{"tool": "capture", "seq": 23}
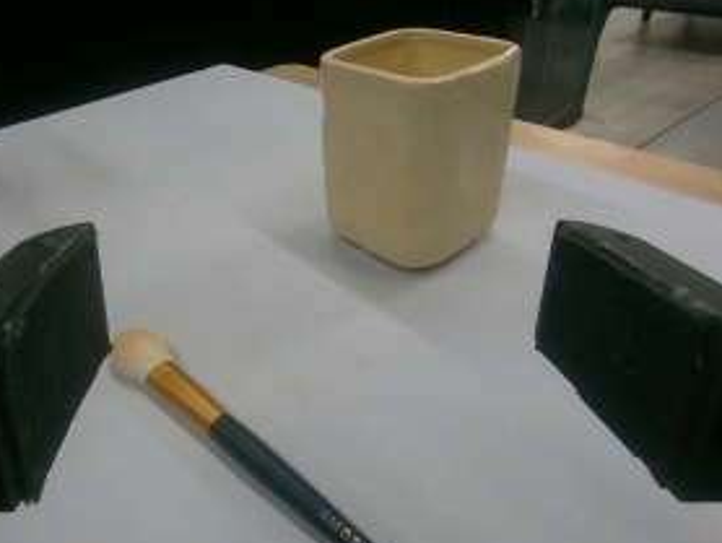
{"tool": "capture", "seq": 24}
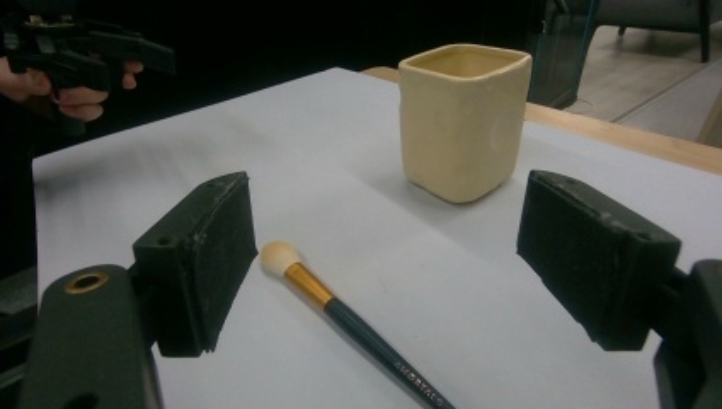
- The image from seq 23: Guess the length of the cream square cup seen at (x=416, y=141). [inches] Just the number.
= 5.5
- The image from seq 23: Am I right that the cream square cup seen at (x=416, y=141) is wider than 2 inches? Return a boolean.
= true
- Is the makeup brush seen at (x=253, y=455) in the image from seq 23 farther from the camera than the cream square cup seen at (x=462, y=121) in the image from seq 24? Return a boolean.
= false
